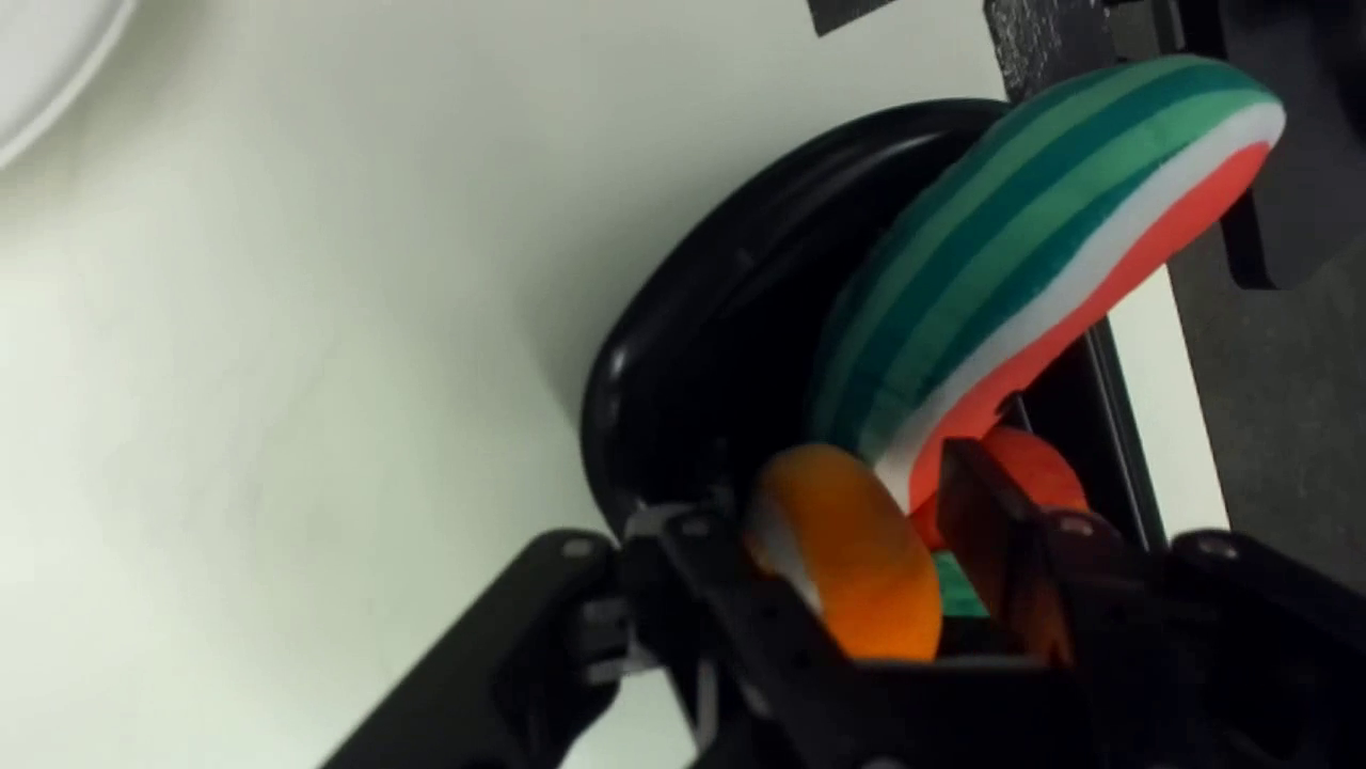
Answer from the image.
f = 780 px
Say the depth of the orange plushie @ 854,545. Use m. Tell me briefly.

The depth is 0.152 metres.

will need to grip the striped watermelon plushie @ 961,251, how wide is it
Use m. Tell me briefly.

Just about 0.044 metres.

